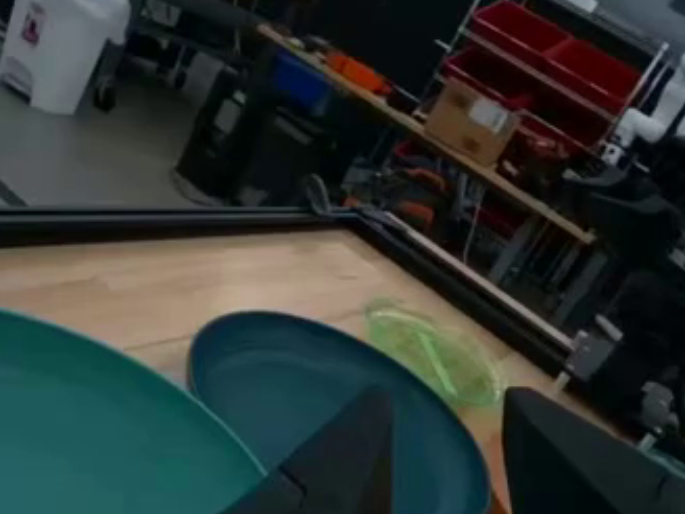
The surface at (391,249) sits eighty centimetres from the camera.
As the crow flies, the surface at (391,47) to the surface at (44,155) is one hundred eighty-nine centimetres.
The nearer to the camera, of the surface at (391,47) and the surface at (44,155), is the surface at (44,155).
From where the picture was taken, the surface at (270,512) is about six centimetres away.
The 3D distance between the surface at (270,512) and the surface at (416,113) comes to two hundred ninety-nine centimetres.
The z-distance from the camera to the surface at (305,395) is forty-three centimetres.
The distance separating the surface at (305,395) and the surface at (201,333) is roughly eight centimetres.
